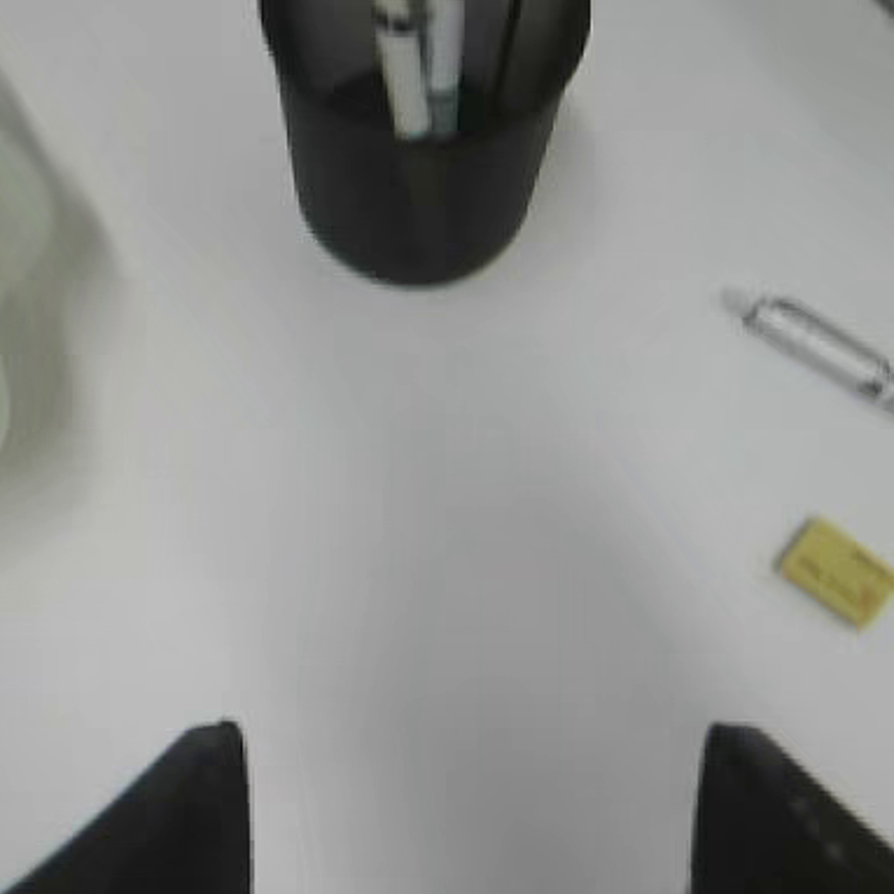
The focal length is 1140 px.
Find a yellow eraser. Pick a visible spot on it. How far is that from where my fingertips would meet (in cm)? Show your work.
Where the fingertips would meet: at (472, 838), depth ≈ 12.0 cm
Yellow eraser: at (827, 563), depth ≈ 35.2 cm
Ahead = object depth - fingertip depth = 35.2 - 12.0 = 23.2 cm
Right of the fingertips ≈ 11.4 cm
Down from the fingertips ≈ -1.6 cm
Straight-line distance = sqrt(ahead^2 + right^2 + down^2) = sqrt(23.2^2 + 11.4^2 + (-1.6)^2) = 25.9 cm
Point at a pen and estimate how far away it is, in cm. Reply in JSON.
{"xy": [776, 318], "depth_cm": 36.9}
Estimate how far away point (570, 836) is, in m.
0.35
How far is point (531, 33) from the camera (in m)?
0.33
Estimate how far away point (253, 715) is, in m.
0.35
